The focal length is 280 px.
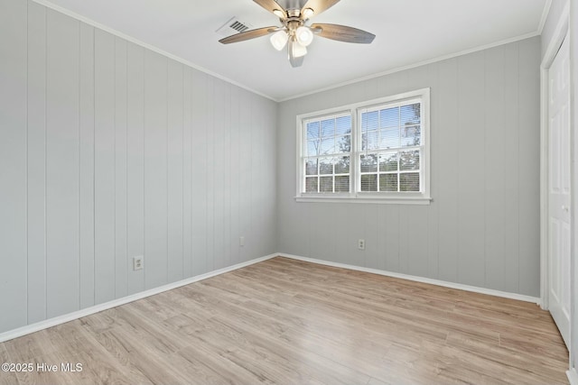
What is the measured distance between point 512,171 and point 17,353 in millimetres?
4312

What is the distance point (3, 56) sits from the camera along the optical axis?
2035 millimetres

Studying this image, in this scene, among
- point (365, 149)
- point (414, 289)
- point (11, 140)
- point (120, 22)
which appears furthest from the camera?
point (365, 149)

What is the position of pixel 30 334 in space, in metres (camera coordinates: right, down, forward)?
(-1.94, 1.07, 2.08)

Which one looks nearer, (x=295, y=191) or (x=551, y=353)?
(x=551, y=353)

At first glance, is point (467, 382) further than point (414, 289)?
No

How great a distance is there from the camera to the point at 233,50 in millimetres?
3000

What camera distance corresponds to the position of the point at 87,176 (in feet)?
8.06

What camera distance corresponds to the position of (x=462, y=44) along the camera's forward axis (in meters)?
2.89

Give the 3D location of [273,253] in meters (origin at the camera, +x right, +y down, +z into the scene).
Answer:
(-0.26, 1.01, 4.57)

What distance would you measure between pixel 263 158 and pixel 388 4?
8.70ft

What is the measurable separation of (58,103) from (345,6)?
251 centimetres

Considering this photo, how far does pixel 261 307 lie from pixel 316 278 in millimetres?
1050

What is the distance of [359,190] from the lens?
3832 mm

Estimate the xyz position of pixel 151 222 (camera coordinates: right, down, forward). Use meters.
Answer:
(-1.45, 0.31, 2.94)

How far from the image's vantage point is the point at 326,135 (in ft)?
13.8

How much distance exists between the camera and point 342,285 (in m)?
3.18

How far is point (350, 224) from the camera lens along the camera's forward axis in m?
3.86

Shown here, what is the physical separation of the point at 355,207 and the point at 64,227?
317 centimetres

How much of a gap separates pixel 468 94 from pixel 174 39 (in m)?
3.13

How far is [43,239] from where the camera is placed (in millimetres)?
2213

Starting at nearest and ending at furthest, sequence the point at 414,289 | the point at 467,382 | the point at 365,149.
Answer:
the point at 467,382 < the point at 414,289 < the point at 365,149

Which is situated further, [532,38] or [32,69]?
[532,38]
